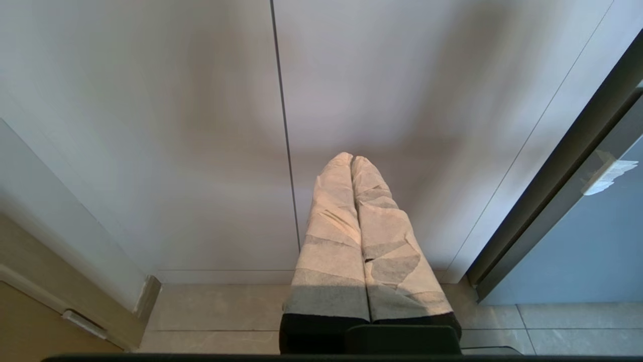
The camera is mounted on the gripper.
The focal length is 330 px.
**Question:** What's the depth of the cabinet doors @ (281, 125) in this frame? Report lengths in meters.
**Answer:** 0.569 meters

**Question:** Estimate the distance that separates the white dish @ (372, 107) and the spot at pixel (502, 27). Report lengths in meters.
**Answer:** white dish not visible

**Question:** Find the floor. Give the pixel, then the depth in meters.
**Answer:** (226, 311), 1.015 meters

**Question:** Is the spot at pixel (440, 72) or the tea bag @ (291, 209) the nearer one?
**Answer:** not in the image

